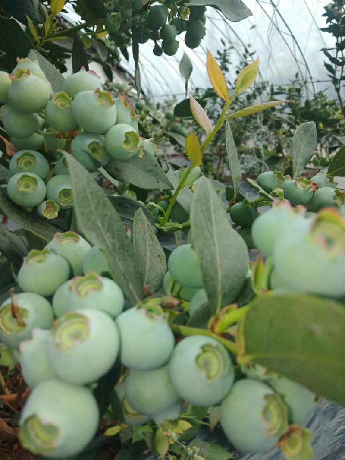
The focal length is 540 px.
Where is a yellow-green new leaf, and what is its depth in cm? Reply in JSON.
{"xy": [256, 108], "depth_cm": 20.7}
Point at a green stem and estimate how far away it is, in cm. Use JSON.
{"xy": [203, 332], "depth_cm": 12.0}
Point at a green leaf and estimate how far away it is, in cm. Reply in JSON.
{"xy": [104, 229], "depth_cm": 12.7}
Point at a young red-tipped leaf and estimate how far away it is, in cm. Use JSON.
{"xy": [216, 77], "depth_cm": 20.0}
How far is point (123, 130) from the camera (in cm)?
17.2
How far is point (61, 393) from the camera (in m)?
0.11
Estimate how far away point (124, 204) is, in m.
0.22
